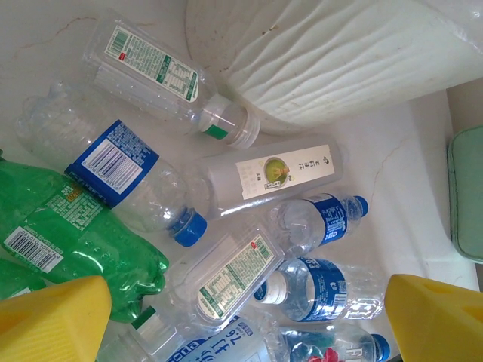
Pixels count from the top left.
Is the green bottle at column 69, row 226's center x pixel coordinate greater than the white label at column 279, row 172's?
No
If you set aside whichever of the white label at column 279, row 172 and the green bottle at column 69, row 226 is farther from the camera, is the white label at column 279, row 172 what remains?
No
If objects in the photo were listed from top to bottom, which of the green bottle at column 69, row 226 or the blue label at column 112, row 162 would come later?
The green bottle
Shifting the blue label at column 112, row 162 which way, right or left in the camera view, would widen the horizontal gap between it and the white label at column 279, row 172?
Left
If two balls were rolled at equal speed straight from the camera, one to the white label at column 279, row 172 and one to the green bottle at column 69, row 226, which object would be hit first, the green bottle at column 69, row 226 or the white label at column 279, row 172?
The green bottle
